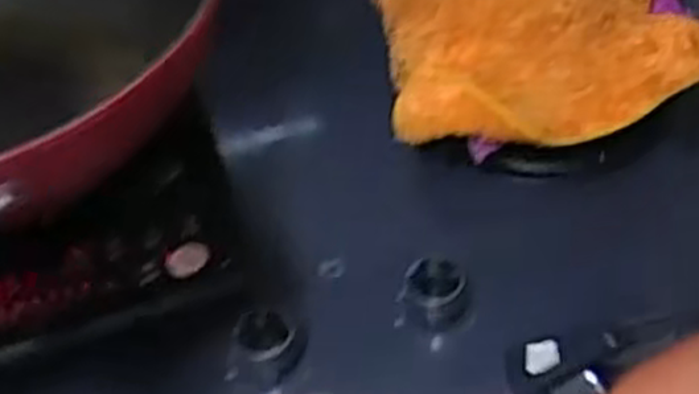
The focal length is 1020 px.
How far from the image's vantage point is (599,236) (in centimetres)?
91.1

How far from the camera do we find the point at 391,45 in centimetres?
79.3

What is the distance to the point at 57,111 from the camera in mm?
710

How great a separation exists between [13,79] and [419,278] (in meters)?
0.30

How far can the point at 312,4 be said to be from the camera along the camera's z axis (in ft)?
3.28

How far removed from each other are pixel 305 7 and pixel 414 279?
0.41m

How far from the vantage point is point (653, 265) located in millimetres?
921

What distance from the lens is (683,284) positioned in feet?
3.08

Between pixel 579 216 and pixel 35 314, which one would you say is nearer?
pixel 35 314

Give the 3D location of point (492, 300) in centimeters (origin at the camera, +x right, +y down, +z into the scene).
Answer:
(13.3, 9.6, 93.7)

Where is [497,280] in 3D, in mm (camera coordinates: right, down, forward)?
(137, 77, 931)

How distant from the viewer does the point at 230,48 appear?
102.8 cm

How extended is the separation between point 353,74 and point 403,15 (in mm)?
292

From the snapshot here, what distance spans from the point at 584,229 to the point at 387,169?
282mm

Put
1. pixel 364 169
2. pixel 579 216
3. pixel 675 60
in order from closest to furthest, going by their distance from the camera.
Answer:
pixel 675 60 → pixel 579 216 → pixel 364 169

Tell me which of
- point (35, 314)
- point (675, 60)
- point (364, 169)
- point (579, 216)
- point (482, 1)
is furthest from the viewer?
point (364, 169)

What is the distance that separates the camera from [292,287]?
29.55 inches

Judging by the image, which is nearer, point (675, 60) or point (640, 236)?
point (675, 60)

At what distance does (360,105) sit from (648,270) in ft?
1.18

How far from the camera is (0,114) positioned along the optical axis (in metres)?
0.69

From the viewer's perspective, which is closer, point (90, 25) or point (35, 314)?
point (35, 314)

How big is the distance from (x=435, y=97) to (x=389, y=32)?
0.11m

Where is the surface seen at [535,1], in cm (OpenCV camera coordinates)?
(14.5, -15.1, 77.9)
